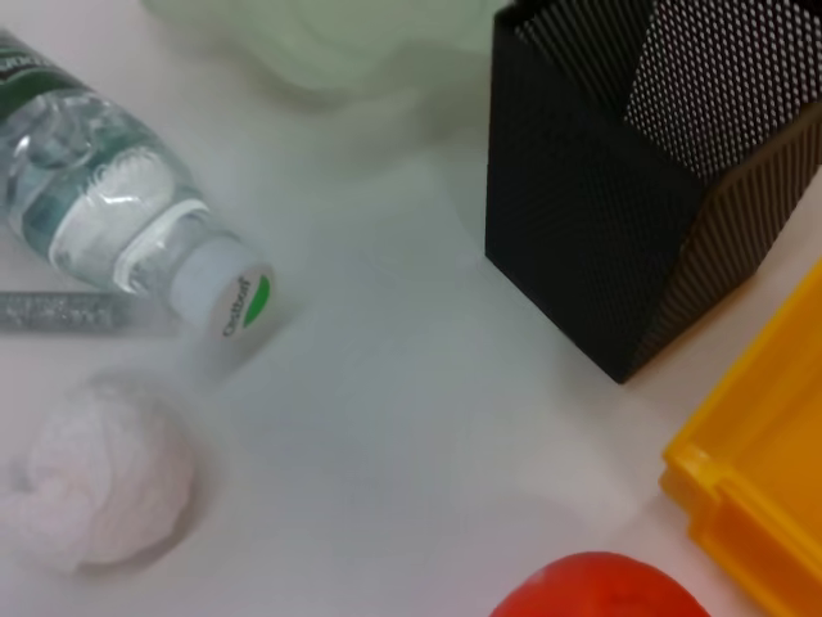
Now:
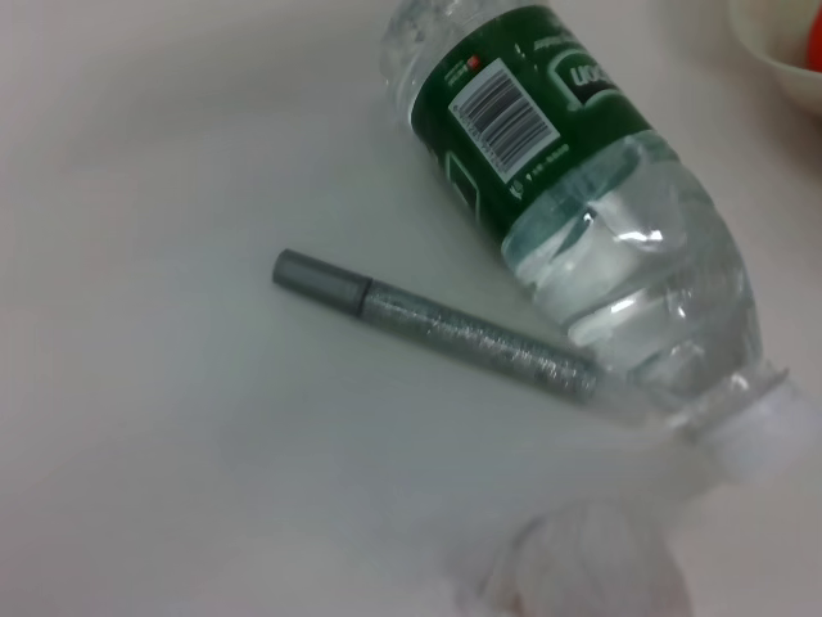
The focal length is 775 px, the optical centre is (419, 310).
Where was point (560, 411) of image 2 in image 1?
[96, 344]
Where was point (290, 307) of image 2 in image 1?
out of view
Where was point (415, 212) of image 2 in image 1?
out of view
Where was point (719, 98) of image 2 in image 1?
[215, 73]
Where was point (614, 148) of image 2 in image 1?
[22, 102]
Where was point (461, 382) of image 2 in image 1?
[5, 348]
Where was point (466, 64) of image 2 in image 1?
out of view
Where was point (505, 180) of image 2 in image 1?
out of view
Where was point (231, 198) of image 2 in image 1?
out of view
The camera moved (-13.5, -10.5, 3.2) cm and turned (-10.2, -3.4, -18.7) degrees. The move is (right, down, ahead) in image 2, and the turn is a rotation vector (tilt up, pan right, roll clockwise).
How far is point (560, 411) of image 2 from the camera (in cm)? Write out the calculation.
Match in image 1: (96, 344)
Lens distortion: small
With the camera's turn undone = (96, 344) rotated by (10.2, 3.4, 18.7) degrees = (171, 110)
Parallax in x = 171 - 560 = -389 px
Pixels from centre = 171 - 419 = -248 px
Depth = (focal length * move right - pixels from centre * move ahead) / parallax = (775 * (-13.5) - (-248) * 3.2) / (-389) = (-10462.5 - (-793.6)) / (-389) = -9668.9 / (-389) = 24.9 cm
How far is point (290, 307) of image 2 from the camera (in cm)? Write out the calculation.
Match in image 1: out of view, so can't triangulate
Depth by eye ~ 26.0 cm
